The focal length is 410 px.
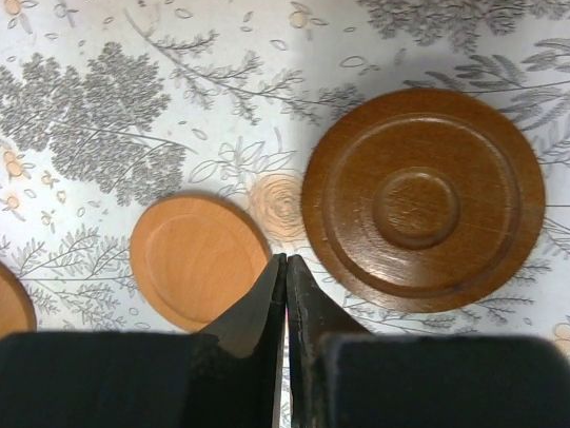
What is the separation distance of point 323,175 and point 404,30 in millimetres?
73

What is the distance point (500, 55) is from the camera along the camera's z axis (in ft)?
0.563

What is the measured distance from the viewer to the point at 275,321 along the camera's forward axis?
3.51 inches

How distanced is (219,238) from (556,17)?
0.608 feet

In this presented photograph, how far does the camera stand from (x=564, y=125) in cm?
17.4

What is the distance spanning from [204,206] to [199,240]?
2.2cm

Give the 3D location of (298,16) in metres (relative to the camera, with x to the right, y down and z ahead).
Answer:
(0.006, -0.091, 0.188)

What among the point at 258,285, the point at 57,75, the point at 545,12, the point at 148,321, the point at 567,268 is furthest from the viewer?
the point at 148,321

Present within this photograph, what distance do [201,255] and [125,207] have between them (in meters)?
0.057

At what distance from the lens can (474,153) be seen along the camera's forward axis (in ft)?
0.582

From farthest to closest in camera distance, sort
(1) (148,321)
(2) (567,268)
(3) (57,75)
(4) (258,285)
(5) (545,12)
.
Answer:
(1) (148,321)
(3) (57,75)
(2) (567,268)
(5) (545,12)
(4) (258,285)

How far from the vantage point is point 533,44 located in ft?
0.549

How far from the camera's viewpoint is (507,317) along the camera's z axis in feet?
0.679

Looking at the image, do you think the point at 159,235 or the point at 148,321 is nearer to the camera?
the point at 159,235

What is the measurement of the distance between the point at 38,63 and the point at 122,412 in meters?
0.260

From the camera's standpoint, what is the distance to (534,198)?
0.175 m

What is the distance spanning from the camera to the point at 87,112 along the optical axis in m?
0.234

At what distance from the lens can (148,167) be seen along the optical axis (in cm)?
23.5

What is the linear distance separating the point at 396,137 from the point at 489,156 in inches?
1.58

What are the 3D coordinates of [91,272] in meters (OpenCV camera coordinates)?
(-0.128, 0.038, 0.272)

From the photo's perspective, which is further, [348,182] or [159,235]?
[159,235]

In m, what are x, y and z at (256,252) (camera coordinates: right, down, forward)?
(-0.015, 0.021, 0.225)

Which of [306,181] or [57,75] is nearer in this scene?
[306,181]
